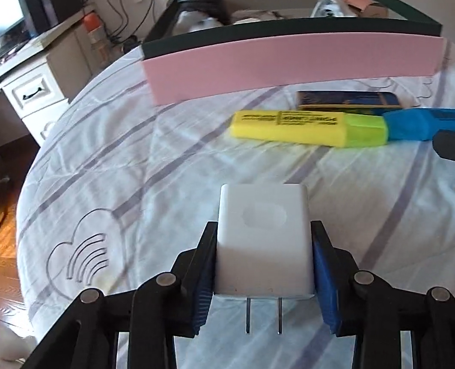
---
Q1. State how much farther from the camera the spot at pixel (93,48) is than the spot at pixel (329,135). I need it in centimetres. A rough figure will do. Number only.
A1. 78

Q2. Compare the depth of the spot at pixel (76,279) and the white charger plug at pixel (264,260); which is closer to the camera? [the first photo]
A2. white charger plug at pixel (264,260)

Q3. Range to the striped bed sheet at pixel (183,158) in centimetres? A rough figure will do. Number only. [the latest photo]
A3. 17

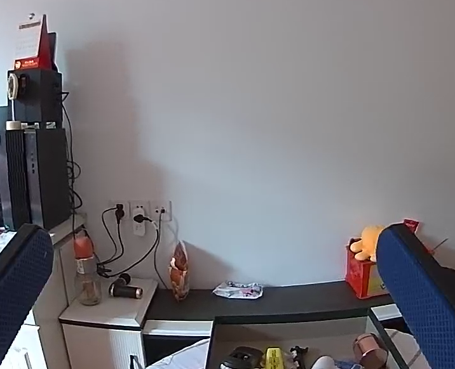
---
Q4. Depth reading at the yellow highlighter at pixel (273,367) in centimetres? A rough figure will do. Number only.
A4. 52

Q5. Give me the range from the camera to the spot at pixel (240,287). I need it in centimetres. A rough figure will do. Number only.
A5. 159

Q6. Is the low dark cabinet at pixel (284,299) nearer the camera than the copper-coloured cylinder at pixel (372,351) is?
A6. no

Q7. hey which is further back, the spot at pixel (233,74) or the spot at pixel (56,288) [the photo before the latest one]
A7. spot at pixel (233,74)

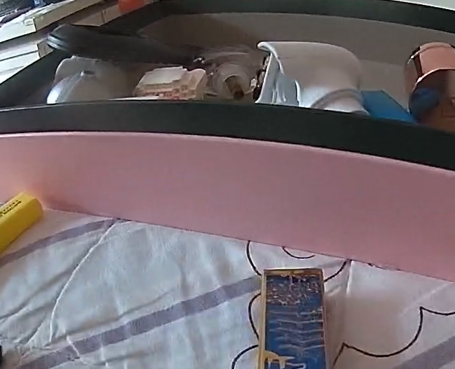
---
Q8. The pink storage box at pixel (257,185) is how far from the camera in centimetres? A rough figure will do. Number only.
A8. 16

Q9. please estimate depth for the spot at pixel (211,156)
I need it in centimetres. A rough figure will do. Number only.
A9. 16

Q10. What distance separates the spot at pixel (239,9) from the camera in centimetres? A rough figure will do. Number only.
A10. 36

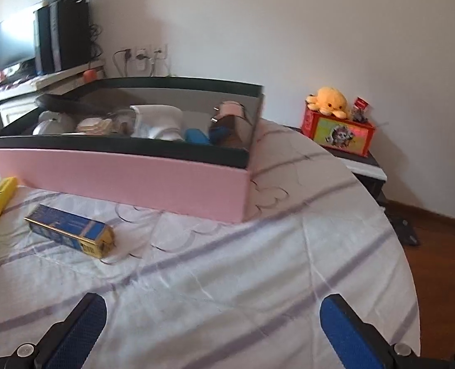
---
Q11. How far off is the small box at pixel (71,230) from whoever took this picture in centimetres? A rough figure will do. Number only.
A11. 15

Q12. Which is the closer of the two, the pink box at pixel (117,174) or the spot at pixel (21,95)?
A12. pink box at pixel (117,174)

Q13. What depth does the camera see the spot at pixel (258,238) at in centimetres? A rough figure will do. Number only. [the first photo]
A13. 10

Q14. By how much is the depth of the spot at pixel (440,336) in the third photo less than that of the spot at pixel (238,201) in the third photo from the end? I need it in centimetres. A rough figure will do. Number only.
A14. 148

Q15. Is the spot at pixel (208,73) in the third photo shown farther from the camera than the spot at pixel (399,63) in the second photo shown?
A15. no

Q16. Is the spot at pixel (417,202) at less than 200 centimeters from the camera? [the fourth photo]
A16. yes

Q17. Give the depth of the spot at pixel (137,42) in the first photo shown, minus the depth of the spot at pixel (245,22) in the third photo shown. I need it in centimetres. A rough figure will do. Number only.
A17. 72

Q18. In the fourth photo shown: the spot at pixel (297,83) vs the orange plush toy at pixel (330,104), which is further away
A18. spot at pixel (297,83)

